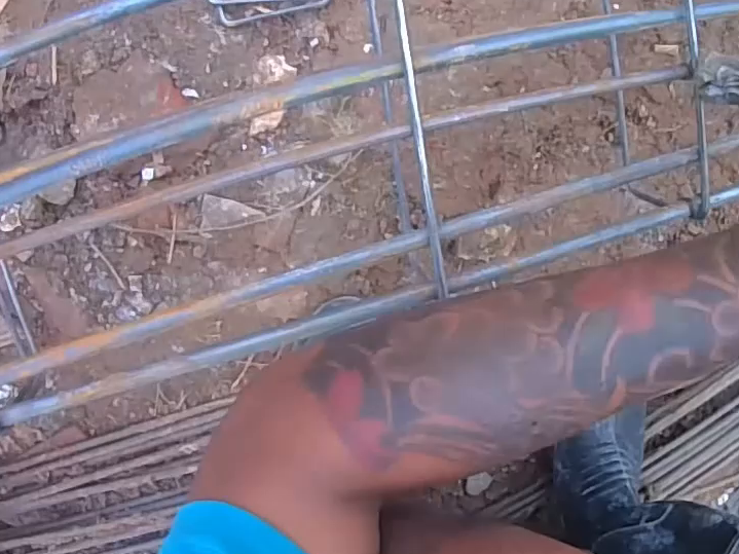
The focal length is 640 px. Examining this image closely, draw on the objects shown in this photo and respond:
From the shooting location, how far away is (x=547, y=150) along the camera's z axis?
1.786 ft

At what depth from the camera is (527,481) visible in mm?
590

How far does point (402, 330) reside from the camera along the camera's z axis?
0.21 m

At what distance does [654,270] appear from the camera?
0.635ft

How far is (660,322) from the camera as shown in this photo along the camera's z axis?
0.18 metres

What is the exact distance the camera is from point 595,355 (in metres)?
0.19

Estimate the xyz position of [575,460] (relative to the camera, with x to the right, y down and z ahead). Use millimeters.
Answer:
(174, 160, 512)

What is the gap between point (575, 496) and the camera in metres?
0.50

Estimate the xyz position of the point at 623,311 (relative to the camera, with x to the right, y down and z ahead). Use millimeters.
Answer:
(80, 11, 189)

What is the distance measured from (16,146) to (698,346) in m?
0.52

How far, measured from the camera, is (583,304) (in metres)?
0.20

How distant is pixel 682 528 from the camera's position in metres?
0.42

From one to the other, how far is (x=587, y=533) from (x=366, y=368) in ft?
1.25

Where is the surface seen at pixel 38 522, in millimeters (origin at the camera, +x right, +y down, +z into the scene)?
(-351, 251, 557)
